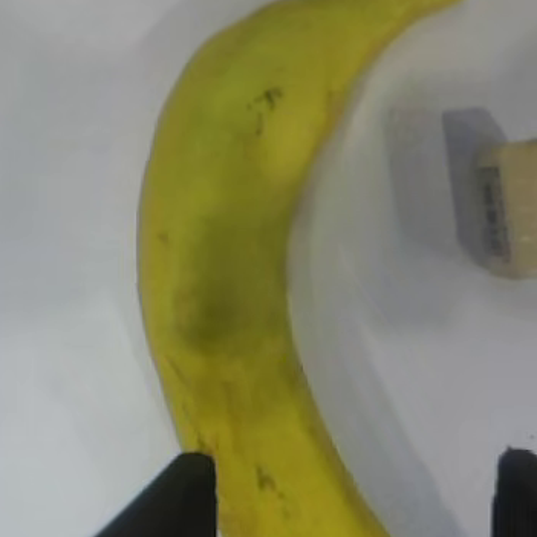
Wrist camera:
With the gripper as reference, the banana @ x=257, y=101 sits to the left.
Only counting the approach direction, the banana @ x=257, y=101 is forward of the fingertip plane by 61 mm.
